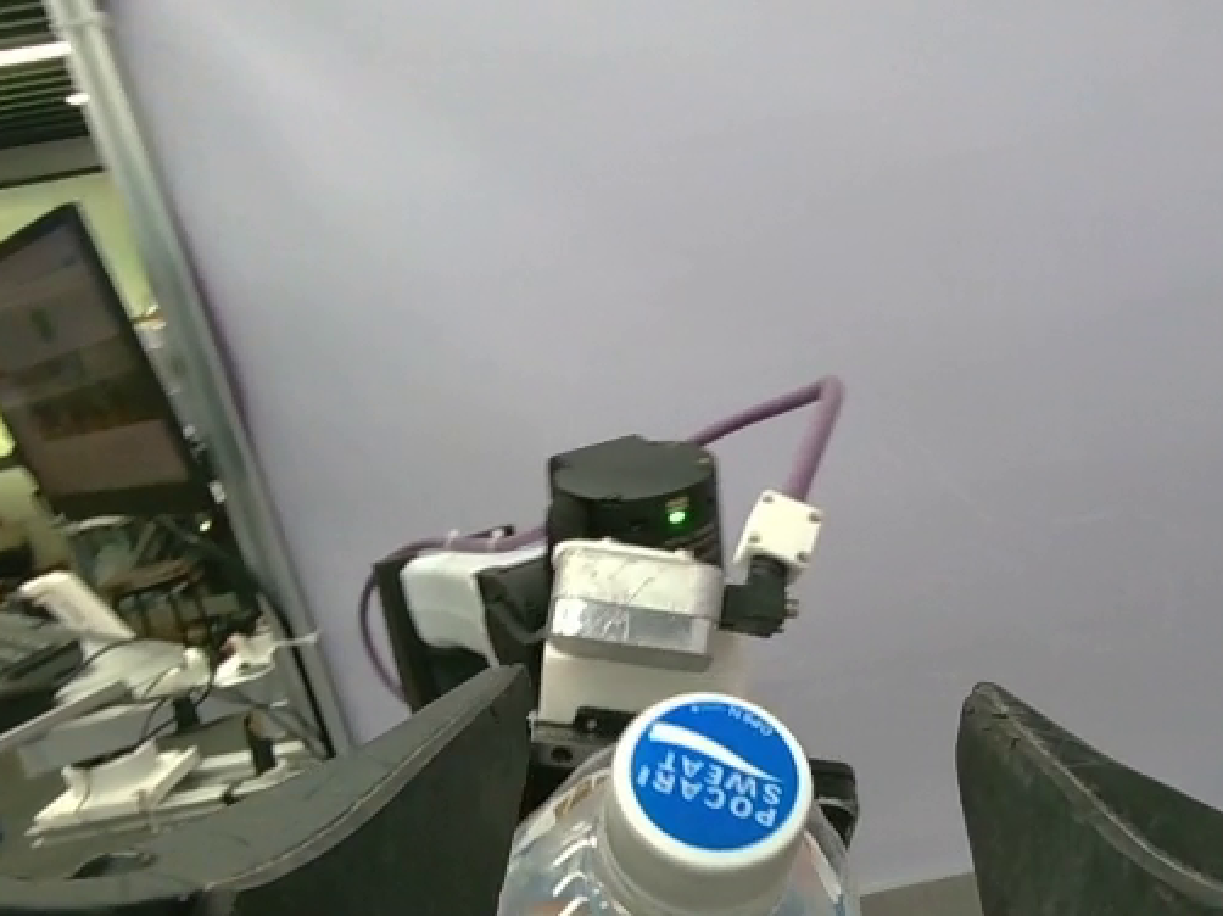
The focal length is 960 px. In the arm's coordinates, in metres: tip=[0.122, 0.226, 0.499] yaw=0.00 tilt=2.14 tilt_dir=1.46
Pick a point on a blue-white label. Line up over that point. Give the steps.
Blue-white label: pixel (717, 773)
Going straight down, the gripper lands at: (775, 886)
Offset right in the picture ~ -0.004 m
Offset up in the picture ~ -0.016 m (as if seen from straight overhead; perspective puts the point's pixel above the landing spot)
Picture right, in the arm's axes = (cos(yaw), sin(yaw)) = (cos(0.00), sin(0.00)) = (1.000, 0.000)
Picture up, in the arm's axes = (-sin(yaw), cos(yaw)) = (0.000, 1.000)
Move = offset right * picture right + offset up * picture up = -0.004 * (1.000, 0.000) + (-0.016) * (0.000, 1.000) = (-0.004, -0.016) m
New position = tip + move = (0.122, 0.226) + (-0.004, -0.016) = (0.118, 0.210) m
Distance to move = sqrt((-0.004)**2 + (-0.016)**2) = 0.016 m
Lined up before moving (within 0.02 m)? 0.016 < 0.02, so yes
